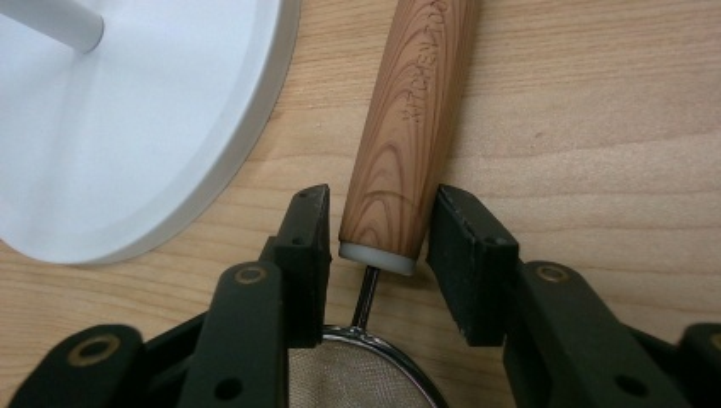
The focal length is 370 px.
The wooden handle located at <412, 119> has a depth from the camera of 9.1 centimeters.
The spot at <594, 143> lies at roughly 9.8 centimeters from the camera.
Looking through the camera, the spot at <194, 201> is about 13.7 centimeters away.
